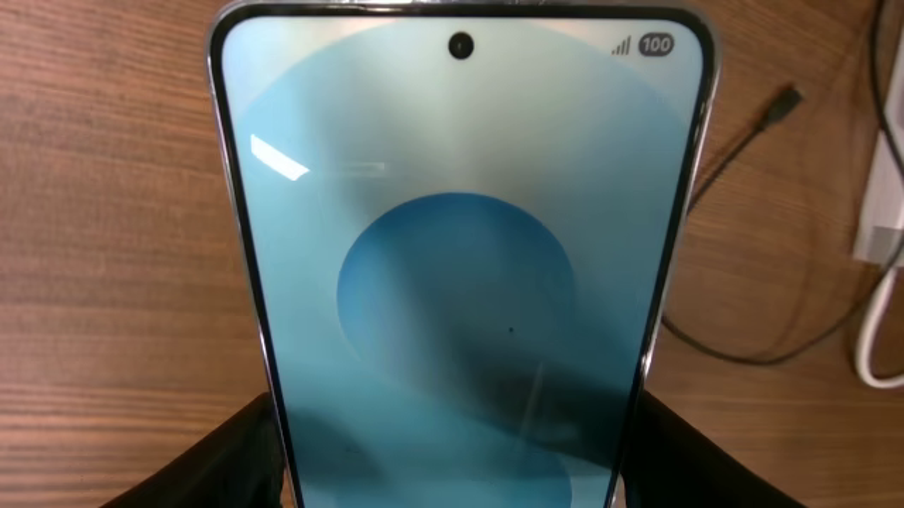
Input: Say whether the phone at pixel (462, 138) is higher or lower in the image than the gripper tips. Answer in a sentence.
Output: The phone at pixel (462, 138) is higher in the image.
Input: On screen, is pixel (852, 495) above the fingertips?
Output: No.
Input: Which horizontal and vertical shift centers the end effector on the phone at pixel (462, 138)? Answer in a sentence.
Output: The offset is 0.002 m to the right and 0.057 m up.
